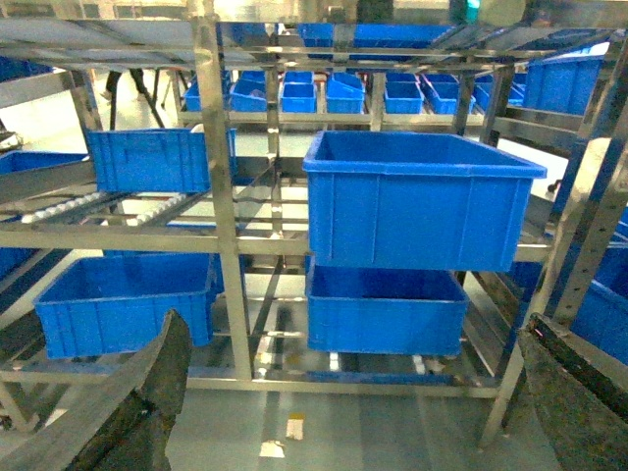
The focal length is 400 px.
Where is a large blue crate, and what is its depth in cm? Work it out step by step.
Pixel: (363, 309)
Edges: (308, 305), (463, 317)
Size in pixels = sqrt((463 - 308)^2 + (317 - 305)^2) = 155 px
True size ≈ 40.9 cm
Distance from the camera = focal length * true size / size in pixels = 400 * 40.9 / 155 = 105.5 cm
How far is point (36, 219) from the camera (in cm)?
87.2
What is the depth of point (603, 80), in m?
0.664
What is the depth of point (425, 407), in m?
1.248
